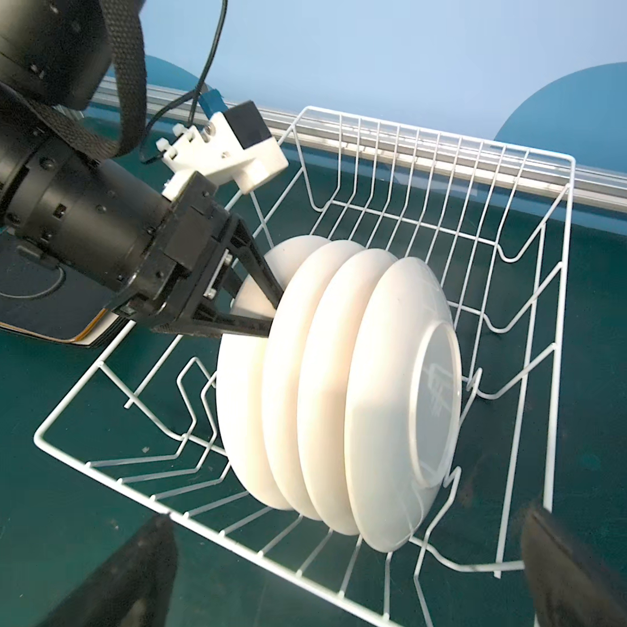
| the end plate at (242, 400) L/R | left |
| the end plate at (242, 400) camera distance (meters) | 0.224 |
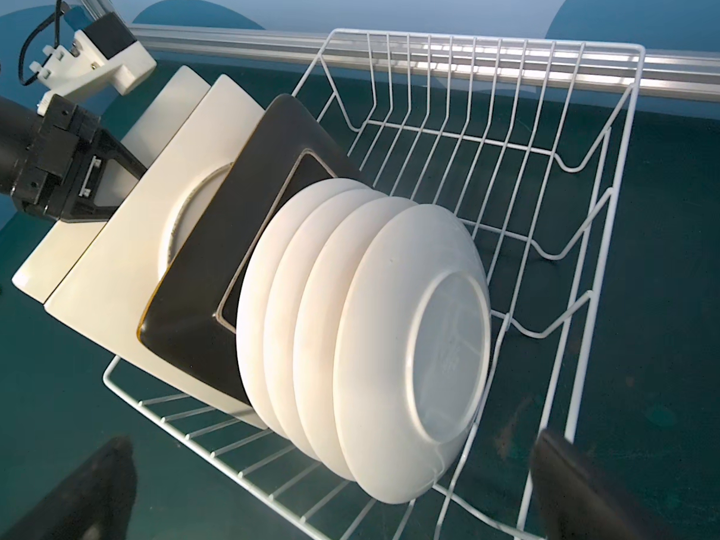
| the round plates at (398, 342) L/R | right |
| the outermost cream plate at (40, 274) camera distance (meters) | 0.270 |
